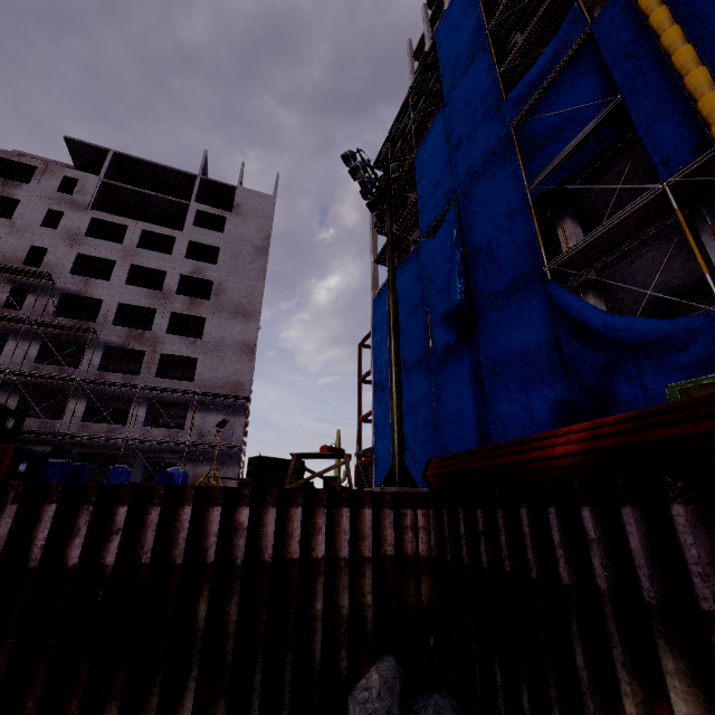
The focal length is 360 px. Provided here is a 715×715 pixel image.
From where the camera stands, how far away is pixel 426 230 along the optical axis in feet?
74.9

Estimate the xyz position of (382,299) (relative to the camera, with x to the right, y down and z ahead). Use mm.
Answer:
(1971, -4511, 28031)

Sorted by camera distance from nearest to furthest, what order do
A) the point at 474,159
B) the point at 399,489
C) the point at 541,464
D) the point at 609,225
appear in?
1. the point at 541,464
2. the point at 399,489
3. the point at 609,225
4. the point at 474,159

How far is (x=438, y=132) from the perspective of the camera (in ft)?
76.5

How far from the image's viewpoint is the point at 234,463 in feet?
94.5

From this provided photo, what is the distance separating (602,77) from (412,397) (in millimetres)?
15938

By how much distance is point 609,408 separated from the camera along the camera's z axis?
1030 centimetres

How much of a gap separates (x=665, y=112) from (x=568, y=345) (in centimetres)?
699

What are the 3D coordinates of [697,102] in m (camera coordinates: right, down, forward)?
(8.41, -6.31, 8.84)

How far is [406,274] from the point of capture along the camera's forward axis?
24672 millimetres

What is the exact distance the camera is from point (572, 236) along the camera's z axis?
14.5 m

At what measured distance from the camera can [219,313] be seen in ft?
108

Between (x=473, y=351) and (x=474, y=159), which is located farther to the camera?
(x=474, y=159)

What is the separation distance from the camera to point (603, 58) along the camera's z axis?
40.4ft

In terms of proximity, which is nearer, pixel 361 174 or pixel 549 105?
pixel 361 174

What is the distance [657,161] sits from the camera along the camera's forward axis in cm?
1012

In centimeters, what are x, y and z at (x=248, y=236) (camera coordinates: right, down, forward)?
(-1137, -1265, 3731)

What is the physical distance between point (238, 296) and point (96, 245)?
12.4 m

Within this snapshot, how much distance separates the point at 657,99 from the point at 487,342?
30.0 feet

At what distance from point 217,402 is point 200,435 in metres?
2.90

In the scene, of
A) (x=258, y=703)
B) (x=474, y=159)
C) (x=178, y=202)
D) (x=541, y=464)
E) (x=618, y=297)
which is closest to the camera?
(x=541, y=464)

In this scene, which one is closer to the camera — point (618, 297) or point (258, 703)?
point (258, 703)

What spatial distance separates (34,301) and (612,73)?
37667mm
